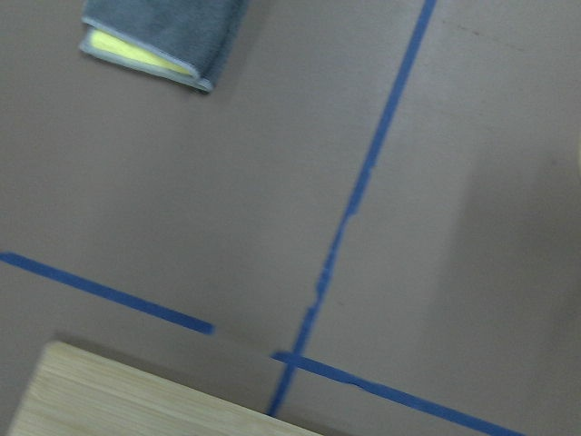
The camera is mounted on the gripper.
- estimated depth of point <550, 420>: 35.3 cm
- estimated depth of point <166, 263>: 35.1 cm
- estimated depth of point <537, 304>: 35.9 cm
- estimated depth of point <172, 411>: 33.2 cm
